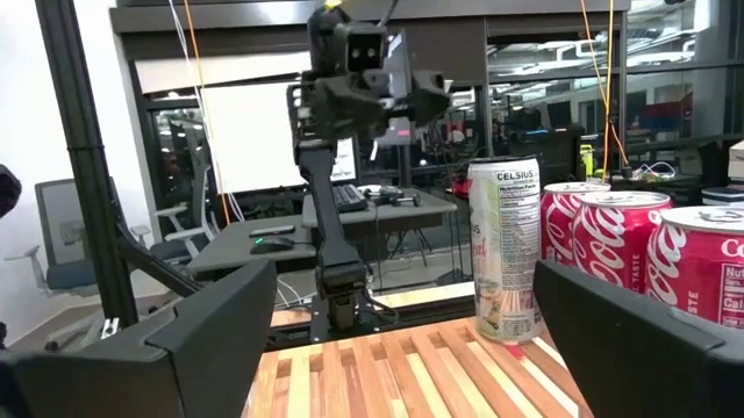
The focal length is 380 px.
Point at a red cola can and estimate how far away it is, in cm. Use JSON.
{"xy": [619, 216], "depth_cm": 24.9}
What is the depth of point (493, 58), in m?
3.650
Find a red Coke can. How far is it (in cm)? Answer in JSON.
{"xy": [562, 193], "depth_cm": 32.6}
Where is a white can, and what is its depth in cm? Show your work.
Location: (505, 175)
Edges: (504, 157), (505, 341)
Size in pixels = sqrt((505 - 504)^2 + (341 - 157)^2) = 184 px
Real size: about 15.7 cm
Depth = focal length * real size / size in pixels = 380 * 15.7 / 184 = 32.4 cm
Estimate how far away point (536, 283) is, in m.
0.107
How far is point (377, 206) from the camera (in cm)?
120.7
